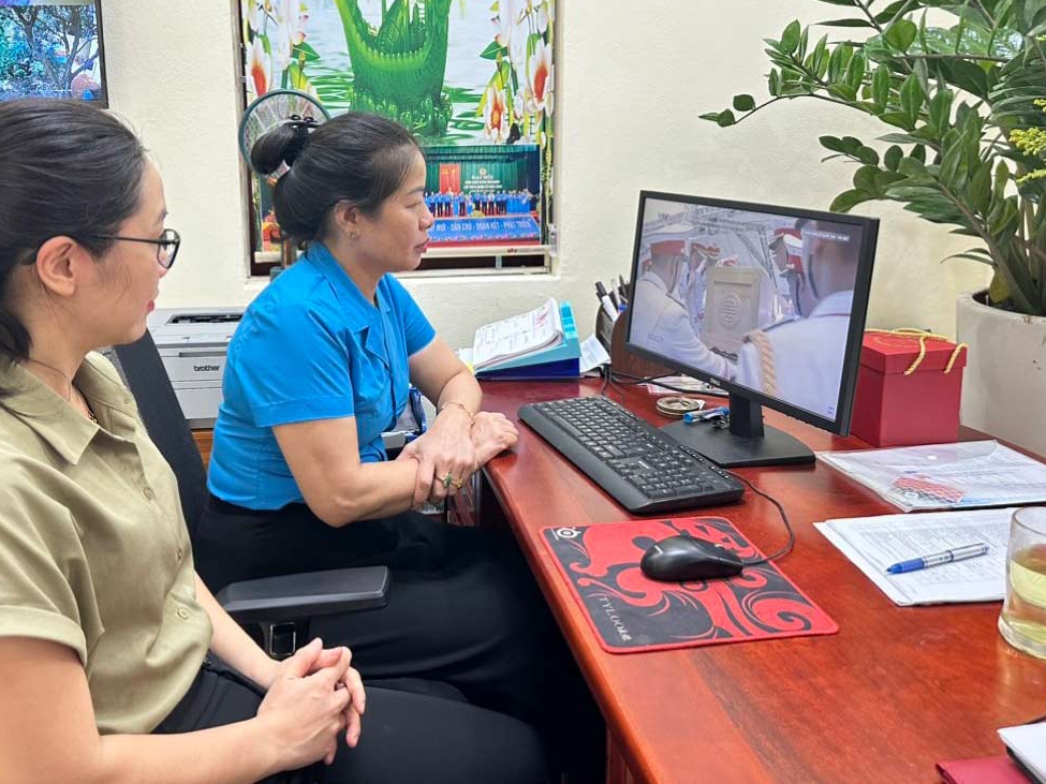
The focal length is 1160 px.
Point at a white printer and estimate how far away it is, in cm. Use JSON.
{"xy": [195, 356], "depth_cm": 200.5}
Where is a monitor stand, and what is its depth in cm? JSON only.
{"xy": [740, 439], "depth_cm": 164.3}
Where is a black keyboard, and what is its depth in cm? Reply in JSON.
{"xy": [631, 455], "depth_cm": 156.0}
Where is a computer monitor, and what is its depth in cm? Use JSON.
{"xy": [753, 315], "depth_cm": 158.0}
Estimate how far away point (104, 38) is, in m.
2.17
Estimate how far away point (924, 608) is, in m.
1.17
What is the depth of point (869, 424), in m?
1.65
